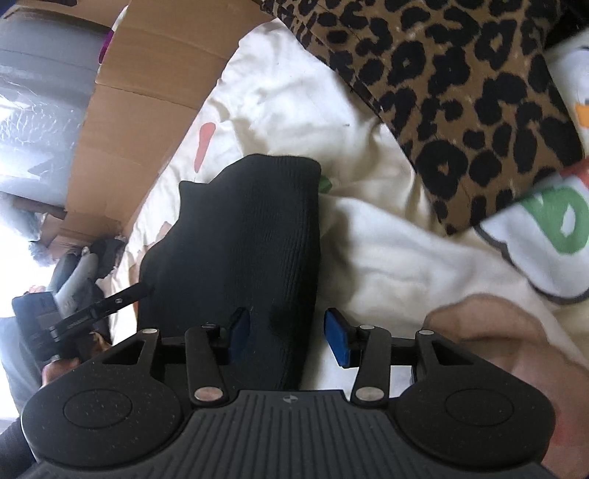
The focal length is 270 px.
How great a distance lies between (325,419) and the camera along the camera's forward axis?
0.049 meters

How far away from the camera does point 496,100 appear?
8.9 centimetres

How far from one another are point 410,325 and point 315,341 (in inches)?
2.26

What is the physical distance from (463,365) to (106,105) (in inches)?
22.56

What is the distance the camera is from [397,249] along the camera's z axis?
0.130m

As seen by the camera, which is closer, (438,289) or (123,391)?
(123,391)

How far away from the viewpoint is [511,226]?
0.311 feet

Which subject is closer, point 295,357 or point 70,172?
point 295,357

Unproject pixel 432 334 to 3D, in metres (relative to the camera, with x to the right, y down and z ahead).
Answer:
(0.050, 0.030, 0.085)

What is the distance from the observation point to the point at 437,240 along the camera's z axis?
0.373 ft

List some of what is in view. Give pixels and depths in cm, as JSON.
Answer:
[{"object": "leopard-print fabric", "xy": [460, 92], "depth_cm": 10.2}]

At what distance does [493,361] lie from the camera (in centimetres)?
9.0

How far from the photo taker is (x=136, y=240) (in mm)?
526

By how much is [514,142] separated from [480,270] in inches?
2.45

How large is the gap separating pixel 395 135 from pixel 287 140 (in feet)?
0.367

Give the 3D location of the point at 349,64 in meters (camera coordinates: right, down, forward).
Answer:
(0.035, -0.111, 0.134)

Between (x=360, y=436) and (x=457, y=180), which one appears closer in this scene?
(x=360, y=436)

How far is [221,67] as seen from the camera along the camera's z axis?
35.8 centimetres
